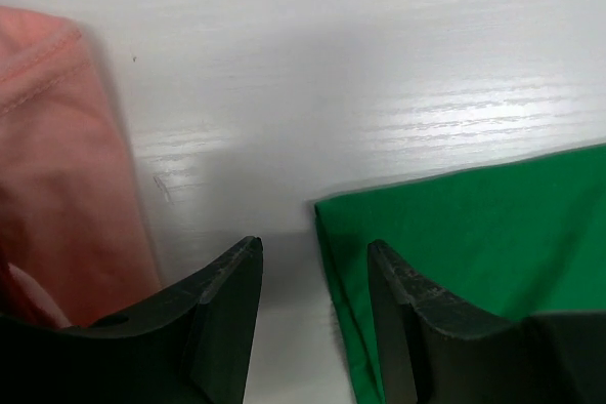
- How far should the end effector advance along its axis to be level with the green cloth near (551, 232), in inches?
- 0.6 in
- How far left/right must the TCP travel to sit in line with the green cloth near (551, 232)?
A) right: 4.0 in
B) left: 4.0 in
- A
